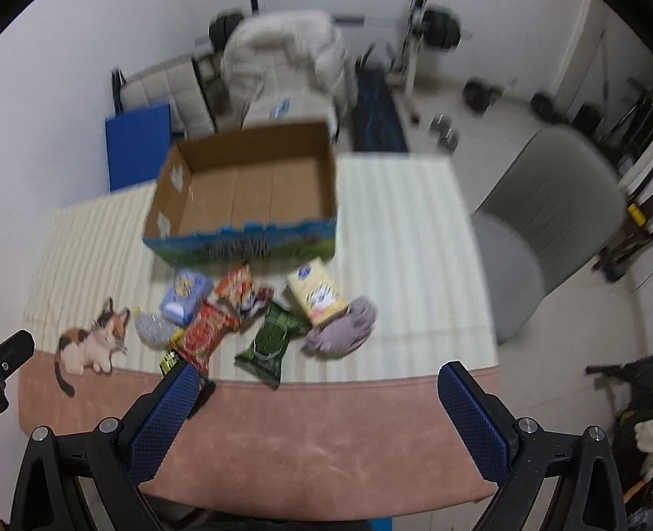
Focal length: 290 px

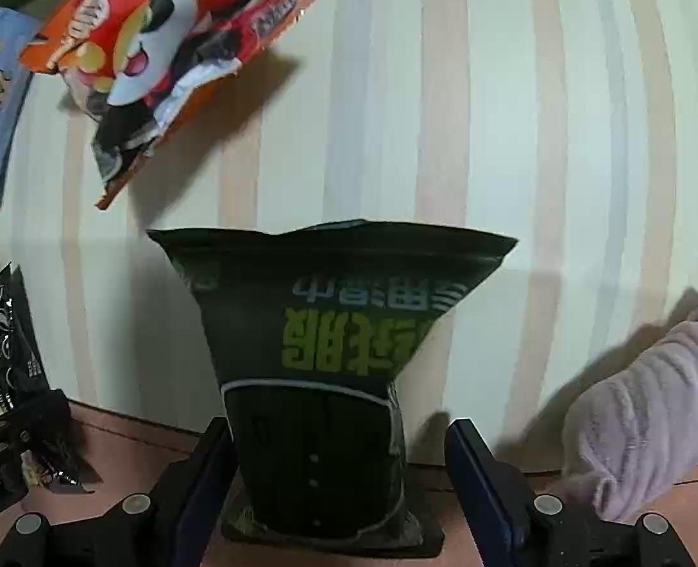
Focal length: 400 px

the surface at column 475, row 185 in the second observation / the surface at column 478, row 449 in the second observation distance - 7.5 cm
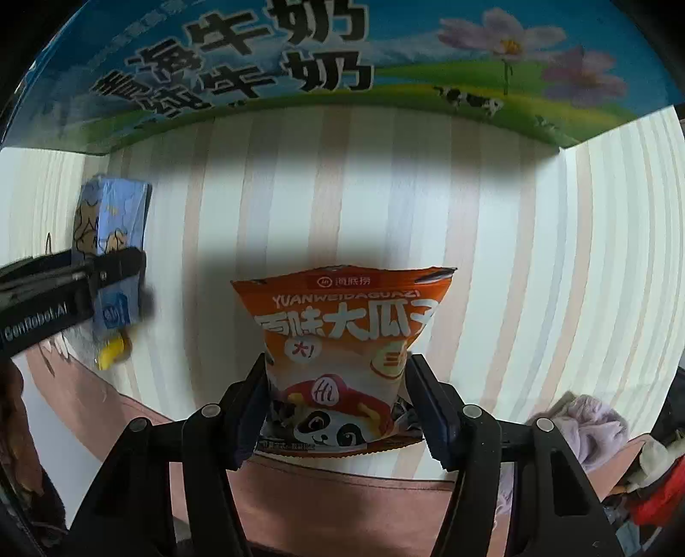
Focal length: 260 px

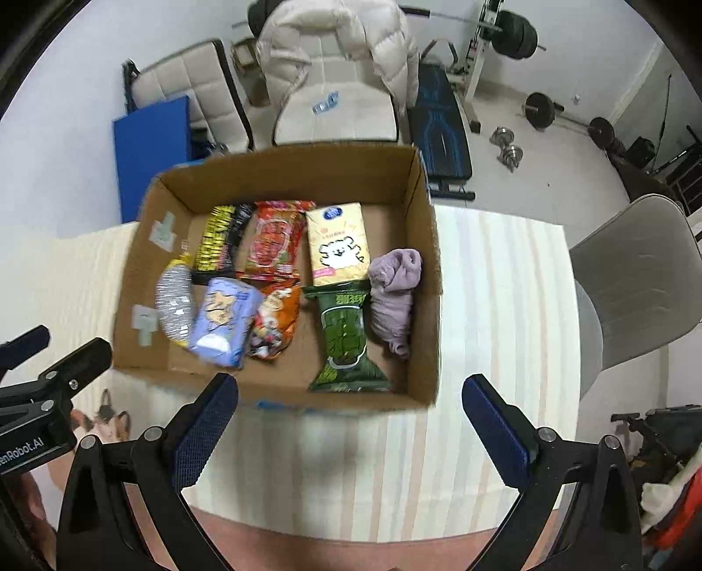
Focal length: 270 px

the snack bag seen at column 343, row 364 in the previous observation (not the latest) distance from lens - 7.9 cm
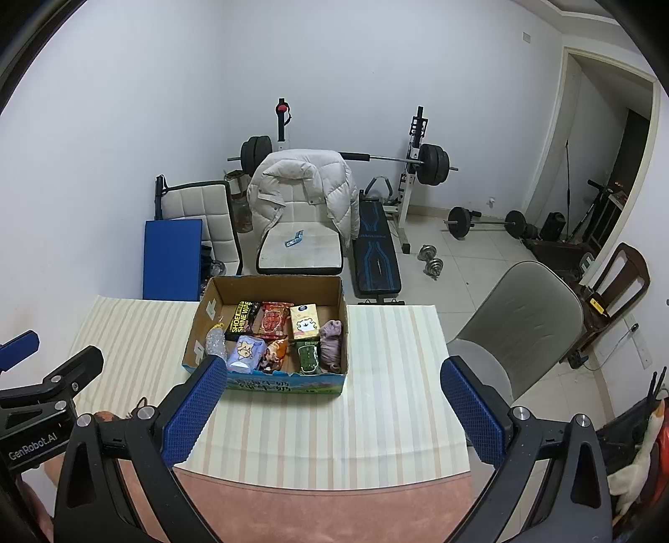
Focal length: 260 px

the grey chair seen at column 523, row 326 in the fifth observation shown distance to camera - 75.4 cm
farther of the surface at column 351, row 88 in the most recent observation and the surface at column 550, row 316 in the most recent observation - The surface at column 351, row 88 in the most recent observation
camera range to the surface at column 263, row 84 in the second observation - 11.5 cm
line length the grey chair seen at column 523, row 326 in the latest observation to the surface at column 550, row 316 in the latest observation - 12.2 cm
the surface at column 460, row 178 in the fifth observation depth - 208.4 cm
